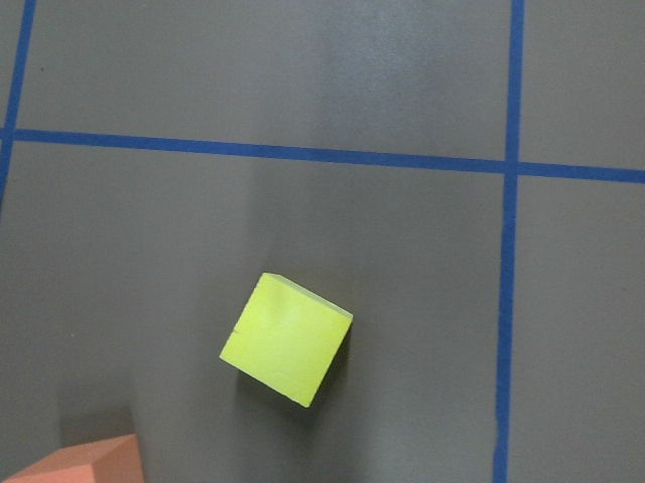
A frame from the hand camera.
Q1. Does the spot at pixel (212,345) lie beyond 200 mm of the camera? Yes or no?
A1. Yes

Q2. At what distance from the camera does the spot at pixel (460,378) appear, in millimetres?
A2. Around 335 mm

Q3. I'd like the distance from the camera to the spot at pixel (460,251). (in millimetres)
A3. Around 345 mm

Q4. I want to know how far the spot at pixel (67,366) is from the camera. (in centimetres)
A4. Around 35.5 cm

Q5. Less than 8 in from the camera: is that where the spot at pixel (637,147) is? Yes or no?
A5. No

